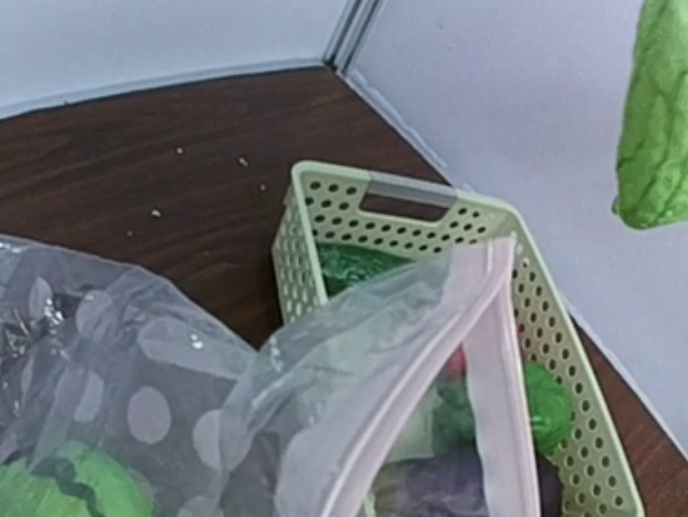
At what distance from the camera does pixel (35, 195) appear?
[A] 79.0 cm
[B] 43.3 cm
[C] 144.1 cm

[B] 43.3 cm

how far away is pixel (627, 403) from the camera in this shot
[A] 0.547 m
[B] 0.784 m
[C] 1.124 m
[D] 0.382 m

[A] 0.547 m

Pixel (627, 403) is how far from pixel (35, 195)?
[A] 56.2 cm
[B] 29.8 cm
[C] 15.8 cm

[A] 56.2 cm

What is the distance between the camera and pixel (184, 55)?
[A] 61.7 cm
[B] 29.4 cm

[A] 61.7 cm

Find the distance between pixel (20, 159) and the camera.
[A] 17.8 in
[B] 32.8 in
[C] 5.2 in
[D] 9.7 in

[A] 17.8 in

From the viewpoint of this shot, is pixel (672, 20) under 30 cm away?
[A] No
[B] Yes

[B] Yes

